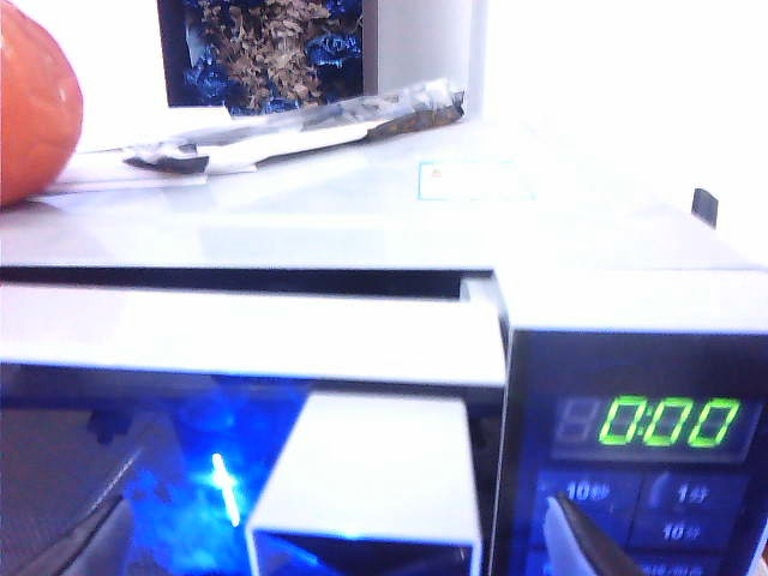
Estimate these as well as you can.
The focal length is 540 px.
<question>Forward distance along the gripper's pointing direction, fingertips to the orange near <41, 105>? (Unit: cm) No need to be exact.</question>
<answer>~12 centimeters</answer>
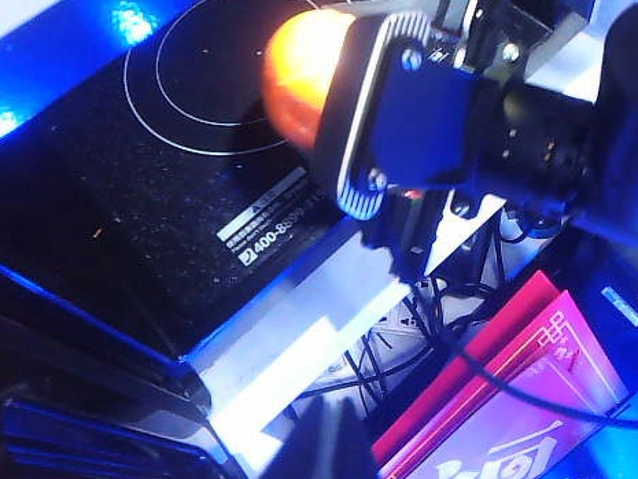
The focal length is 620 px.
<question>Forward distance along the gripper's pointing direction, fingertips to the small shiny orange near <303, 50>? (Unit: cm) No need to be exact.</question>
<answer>~24 centimeters</answer>
